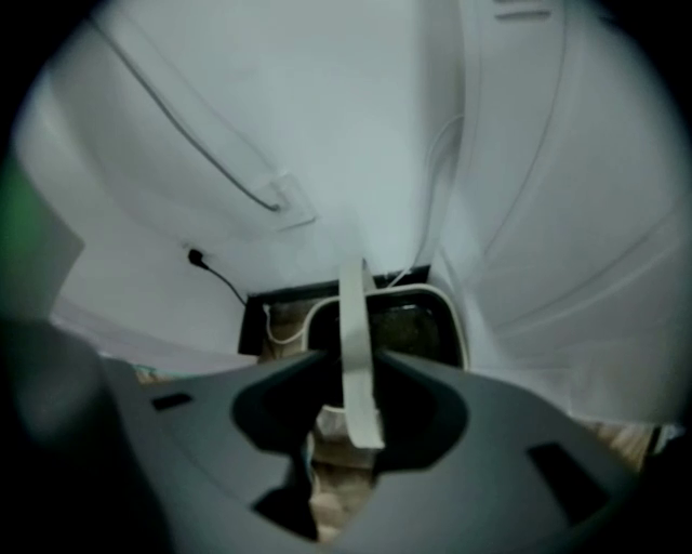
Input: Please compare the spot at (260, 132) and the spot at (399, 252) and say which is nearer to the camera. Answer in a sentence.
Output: The spot at (260, 132) sits closer.
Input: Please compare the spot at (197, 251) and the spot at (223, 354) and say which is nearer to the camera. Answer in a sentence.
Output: The spot at (197, 251) sits closer.
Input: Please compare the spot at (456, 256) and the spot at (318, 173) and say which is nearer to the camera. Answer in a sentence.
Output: The spot at (318, 173) sits closer.
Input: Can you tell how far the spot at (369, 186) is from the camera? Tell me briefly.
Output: Estimated at 21.0 cm.
